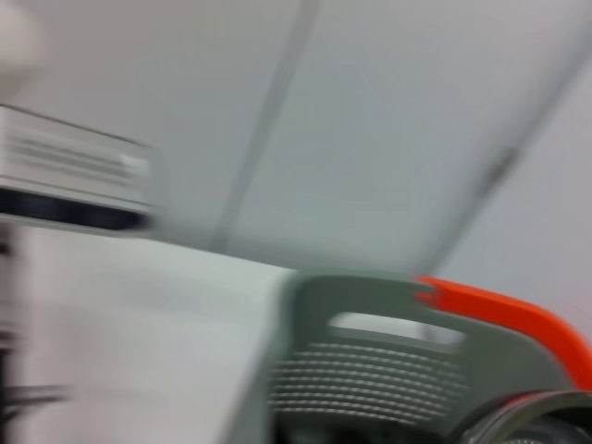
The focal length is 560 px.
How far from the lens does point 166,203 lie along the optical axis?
2.053 feet

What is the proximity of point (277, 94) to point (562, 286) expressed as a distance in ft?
1.059

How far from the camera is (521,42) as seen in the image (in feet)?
1.728

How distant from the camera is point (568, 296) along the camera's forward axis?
51.2 cm

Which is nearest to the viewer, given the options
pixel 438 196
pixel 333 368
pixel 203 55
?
pixel 333 368

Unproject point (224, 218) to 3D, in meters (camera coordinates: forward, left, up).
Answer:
(0.643, 0.089, 0.007)

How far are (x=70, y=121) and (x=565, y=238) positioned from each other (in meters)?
0.490

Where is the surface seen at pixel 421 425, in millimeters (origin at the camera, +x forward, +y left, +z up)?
(500, -106, -177)

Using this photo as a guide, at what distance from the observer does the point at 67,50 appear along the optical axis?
20.36 inches

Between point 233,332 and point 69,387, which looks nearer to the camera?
point 69,387

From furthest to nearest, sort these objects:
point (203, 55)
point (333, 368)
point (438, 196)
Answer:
point (438, 196), point (203, 55), point (333, 368)

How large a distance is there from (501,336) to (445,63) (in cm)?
25.9

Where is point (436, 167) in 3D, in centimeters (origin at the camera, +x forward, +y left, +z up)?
(61.2, -14.7, 6.2)

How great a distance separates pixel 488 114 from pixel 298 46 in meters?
0.207

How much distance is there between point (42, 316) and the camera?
0.507m

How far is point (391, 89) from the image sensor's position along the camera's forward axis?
549 mm

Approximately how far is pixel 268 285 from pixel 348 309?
0.771 ft

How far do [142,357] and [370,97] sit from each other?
1.071 ft

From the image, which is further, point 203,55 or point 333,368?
point 203,55

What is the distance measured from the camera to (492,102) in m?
0.565

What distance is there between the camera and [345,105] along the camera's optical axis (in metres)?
0.558

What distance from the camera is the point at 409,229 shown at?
0.669m
